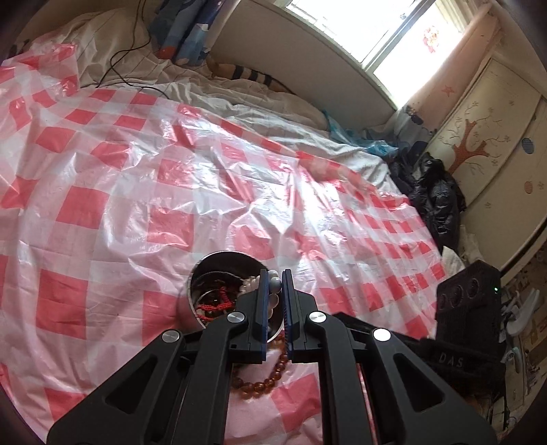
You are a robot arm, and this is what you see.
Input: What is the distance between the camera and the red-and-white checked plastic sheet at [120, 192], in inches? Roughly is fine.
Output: Maybe 8 in.
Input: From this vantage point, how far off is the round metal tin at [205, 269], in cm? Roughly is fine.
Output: Maybe 19 cm.
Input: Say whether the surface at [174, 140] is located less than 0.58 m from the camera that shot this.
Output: Yes.
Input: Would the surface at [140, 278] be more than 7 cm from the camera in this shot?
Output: Yes.
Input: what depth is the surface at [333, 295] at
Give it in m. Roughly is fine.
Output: I'd say 0.28 m.
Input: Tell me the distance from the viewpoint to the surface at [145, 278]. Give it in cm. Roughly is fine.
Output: Approximately 17 cm.
